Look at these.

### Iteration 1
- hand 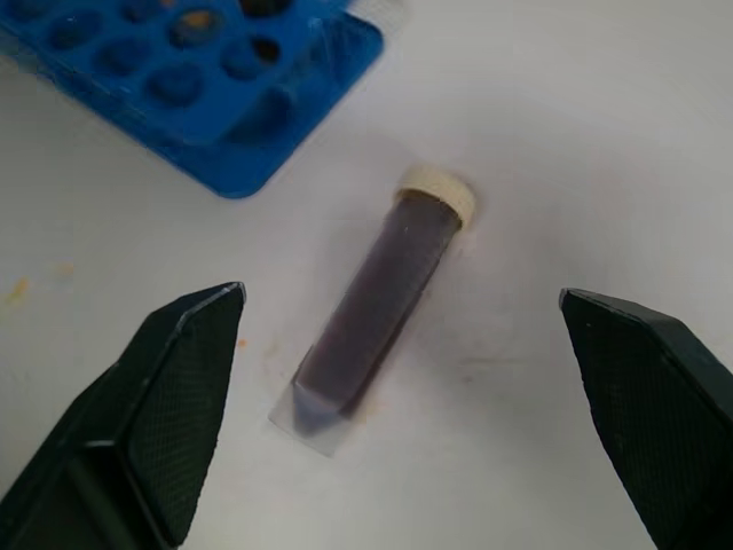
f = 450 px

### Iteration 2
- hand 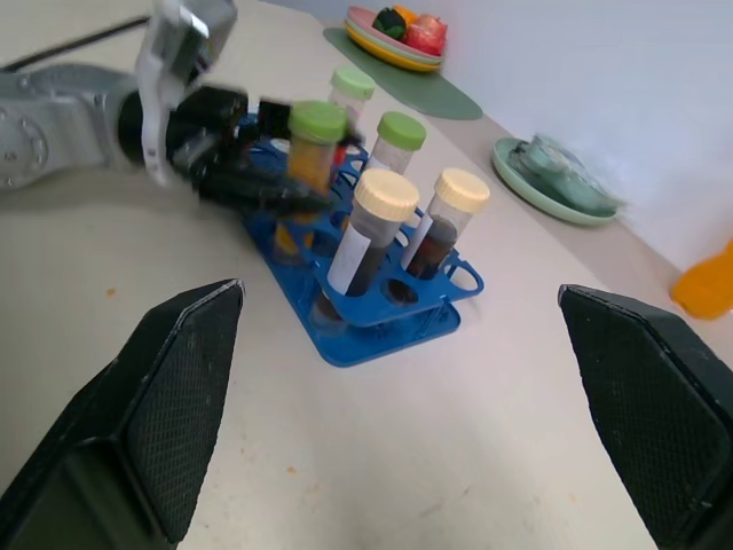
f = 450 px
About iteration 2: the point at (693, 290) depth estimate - 21.2 inches.
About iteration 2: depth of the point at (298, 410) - 10.2 inches.
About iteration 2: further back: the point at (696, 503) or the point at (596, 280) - The point at (596, 280).
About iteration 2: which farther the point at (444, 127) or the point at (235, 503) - The point at (444, 127).
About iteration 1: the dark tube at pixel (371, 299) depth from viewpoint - 7.2 inches.
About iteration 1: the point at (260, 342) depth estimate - 7.8 inches.
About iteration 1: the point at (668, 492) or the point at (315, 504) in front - The point at (668, 492).
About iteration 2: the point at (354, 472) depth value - 9.6 inches.
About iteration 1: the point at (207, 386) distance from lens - 3.1 inches.
